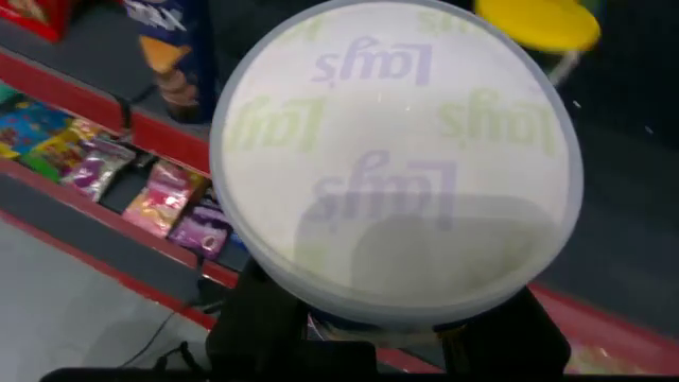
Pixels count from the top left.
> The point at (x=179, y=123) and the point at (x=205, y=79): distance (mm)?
58
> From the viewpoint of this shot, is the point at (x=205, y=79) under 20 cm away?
No
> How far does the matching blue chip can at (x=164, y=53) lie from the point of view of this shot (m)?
0.313
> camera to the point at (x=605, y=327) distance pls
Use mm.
332
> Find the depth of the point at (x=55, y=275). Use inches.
44.1
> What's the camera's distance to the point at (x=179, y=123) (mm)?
376
